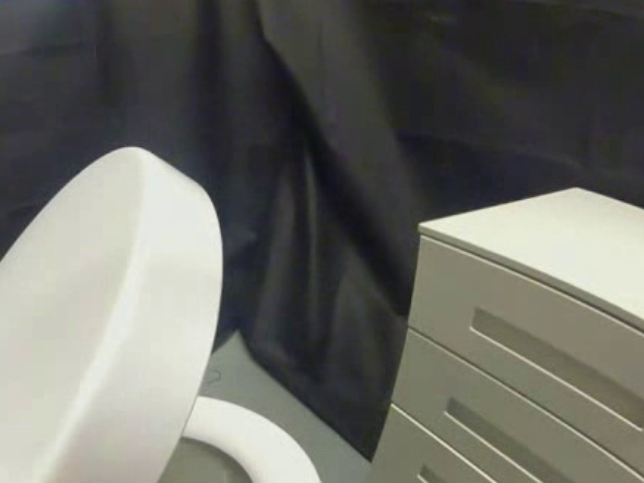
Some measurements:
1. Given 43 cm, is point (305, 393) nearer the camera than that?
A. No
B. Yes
A
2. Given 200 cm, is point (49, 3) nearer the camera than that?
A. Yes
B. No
A
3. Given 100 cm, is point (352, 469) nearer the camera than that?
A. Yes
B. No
A
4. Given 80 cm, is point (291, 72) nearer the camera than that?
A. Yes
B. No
B
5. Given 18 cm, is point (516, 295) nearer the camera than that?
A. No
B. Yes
A
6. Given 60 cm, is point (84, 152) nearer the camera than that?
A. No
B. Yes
A
